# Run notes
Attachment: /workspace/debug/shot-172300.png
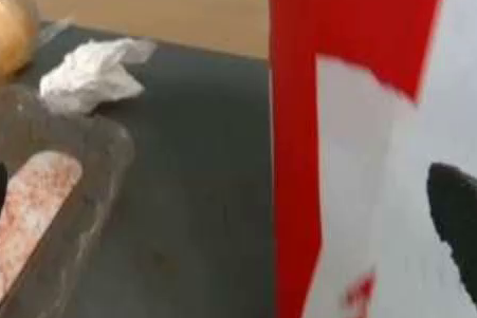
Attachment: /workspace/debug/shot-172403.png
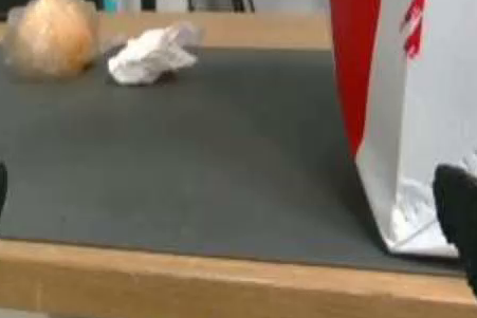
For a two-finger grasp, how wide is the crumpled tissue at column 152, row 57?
about 1.7 inches
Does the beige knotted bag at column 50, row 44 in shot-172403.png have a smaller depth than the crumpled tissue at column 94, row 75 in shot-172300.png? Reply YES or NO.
NO
